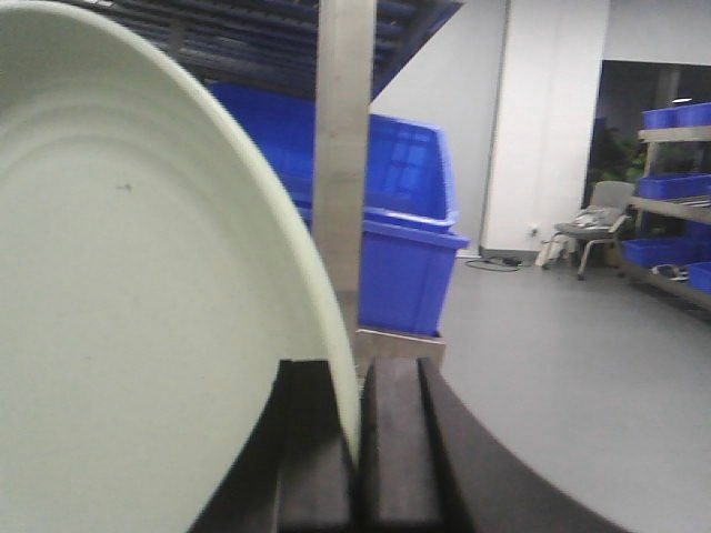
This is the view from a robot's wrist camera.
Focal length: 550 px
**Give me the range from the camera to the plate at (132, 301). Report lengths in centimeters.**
I'd estimate 15.4 cm.

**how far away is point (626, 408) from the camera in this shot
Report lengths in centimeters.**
Looks like 237.1 cm.

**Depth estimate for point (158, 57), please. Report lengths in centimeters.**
Depth: 12.4 cm.

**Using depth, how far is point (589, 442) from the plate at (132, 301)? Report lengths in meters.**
About 2.287 m, straight-line.

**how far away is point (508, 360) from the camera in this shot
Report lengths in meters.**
It's 2.896 m away.

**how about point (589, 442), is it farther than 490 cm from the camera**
Nope

